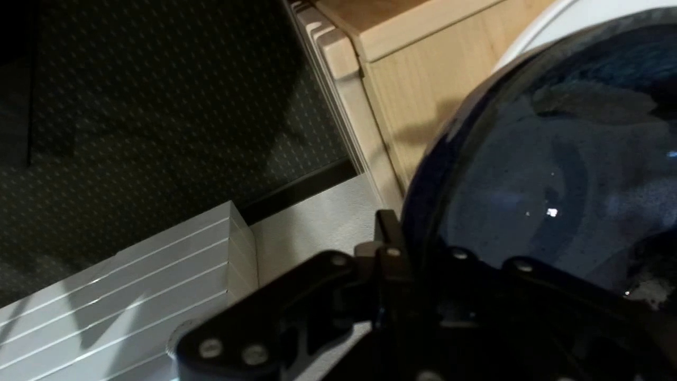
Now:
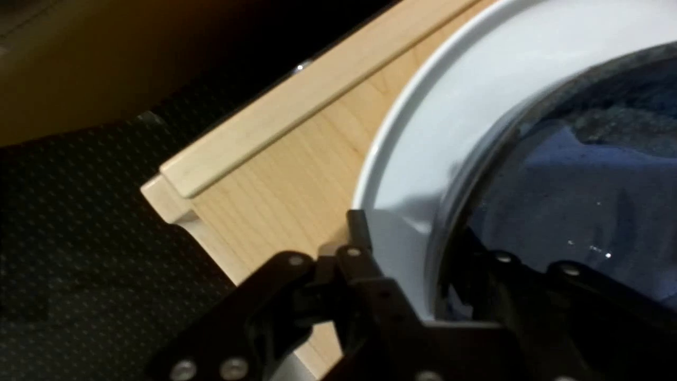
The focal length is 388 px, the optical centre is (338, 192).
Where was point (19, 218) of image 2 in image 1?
[49, 51]
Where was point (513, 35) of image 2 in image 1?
out of view
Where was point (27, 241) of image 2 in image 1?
[56, 76]
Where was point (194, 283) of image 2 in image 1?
[213, 147]
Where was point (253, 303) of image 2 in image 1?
on the gripper
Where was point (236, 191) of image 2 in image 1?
[405, 62]
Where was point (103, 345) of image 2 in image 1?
[124, 188]
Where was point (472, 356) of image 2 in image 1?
on the gripper
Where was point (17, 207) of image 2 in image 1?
[48, 39]
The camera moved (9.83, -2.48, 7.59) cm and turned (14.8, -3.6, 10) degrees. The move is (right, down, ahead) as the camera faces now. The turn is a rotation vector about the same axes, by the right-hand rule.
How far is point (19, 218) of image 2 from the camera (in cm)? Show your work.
Same point in image 1: (49, 51)
Lens distortion: small
Corrected for the turn = (49, 51) rotated by (-14.8, 3.6, -10) degrees = (86, 205)
Shift in x = 86 − 19 = 67 px
Pixels from centre = 86 − 338 = -252 px
Depth = (focal length × move right − pixels from centre × move ahead) / shift = (388 × 9.83 − (-252) × 7.59) / 67 = (3814.04 − (-1912.68)) / 67 = 5726.72 / 67 = 85.5 cm
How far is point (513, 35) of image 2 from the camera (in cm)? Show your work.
Same point in image 1: out of view, so can't triangulate
Estimated depth ≈ 18.6 cm
